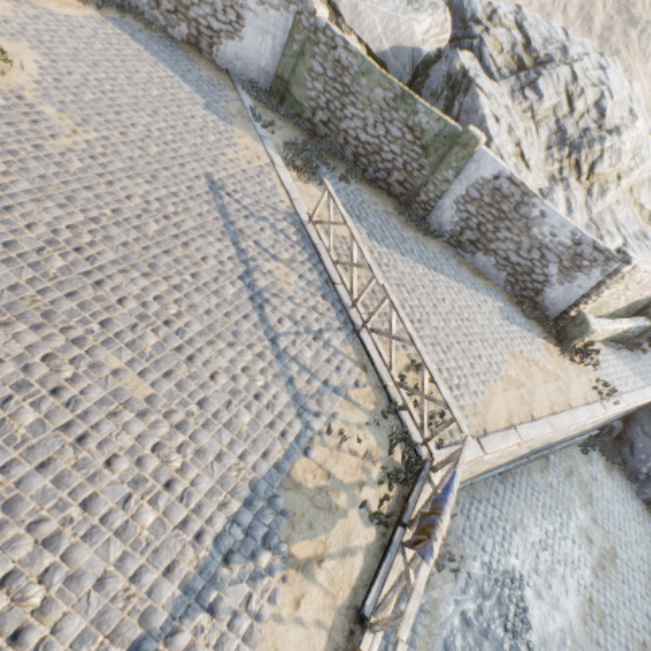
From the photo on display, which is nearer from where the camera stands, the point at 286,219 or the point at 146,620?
the point at 146,620

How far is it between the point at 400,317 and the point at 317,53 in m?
10.1

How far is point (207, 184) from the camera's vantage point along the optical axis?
10.7 meters

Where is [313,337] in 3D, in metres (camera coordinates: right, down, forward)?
(-0.22, 0.27, 8.93)

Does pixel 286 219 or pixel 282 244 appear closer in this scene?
pixel 282 244

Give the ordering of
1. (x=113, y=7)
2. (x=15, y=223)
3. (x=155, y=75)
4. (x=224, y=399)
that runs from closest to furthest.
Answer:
(x=224, y=399) < (x=15, y=223) < (x=155, y=75) < (x=113, y=7)

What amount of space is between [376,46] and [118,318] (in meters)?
13.7

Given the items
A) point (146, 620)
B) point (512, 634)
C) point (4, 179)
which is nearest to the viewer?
point (146, 620)

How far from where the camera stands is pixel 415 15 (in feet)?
50.5

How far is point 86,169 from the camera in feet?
30.2

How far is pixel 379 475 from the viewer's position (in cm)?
745

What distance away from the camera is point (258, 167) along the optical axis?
40.2ft

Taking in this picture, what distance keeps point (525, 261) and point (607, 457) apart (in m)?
9.20

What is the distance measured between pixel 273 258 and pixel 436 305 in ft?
15.7

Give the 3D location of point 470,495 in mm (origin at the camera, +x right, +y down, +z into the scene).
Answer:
(4328, 5075, 12285)

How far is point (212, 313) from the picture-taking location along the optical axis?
8.21 metres

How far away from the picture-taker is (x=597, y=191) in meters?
17.9

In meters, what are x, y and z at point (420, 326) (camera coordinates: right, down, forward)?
(2.47, 0.05, 10.82)

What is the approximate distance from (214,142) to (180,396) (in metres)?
7.95

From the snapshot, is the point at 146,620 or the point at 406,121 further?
the point at 406,121

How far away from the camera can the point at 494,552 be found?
37.3 feet

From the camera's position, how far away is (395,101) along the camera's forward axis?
527 inches

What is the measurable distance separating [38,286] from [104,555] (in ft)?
13.8
